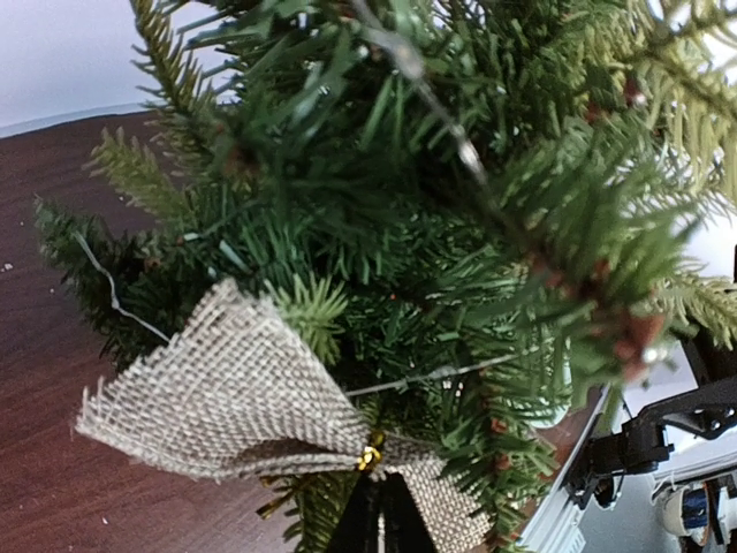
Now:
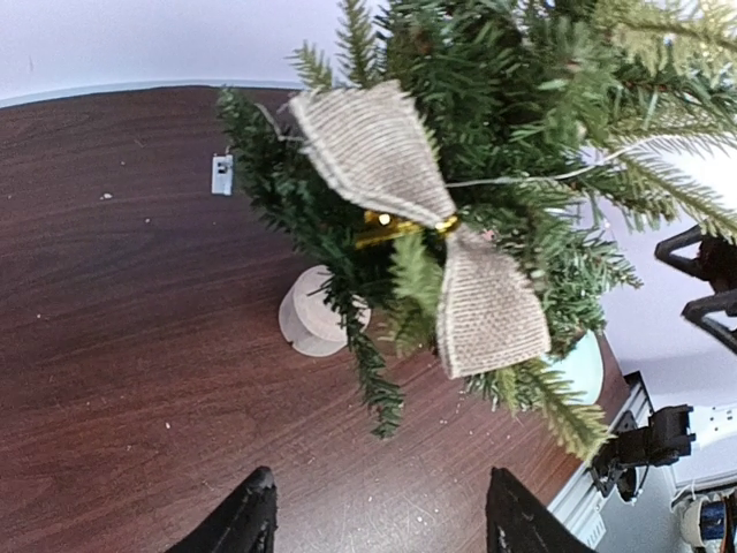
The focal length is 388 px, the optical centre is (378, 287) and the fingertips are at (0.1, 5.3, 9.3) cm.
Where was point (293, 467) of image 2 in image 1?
[241, 546]
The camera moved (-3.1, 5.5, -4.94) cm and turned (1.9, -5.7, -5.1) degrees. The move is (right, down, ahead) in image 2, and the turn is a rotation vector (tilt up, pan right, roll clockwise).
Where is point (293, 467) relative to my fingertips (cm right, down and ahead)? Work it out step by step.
Same point in image 1: (241, 546)
Lens distortion: too large to triangulate
Depth ≈ 31.2 cm
Right of the camera ≈ -7.5 cm
Down from the camera ≈ 15.8 cm
From the fingertips = (right, down, depth) - fingertips = (-7.5, 15.8, 31.2) - (0.1, 5.3, 9.3) = (-7.6, 10.5, 21.9) cm
Between the fingers? no
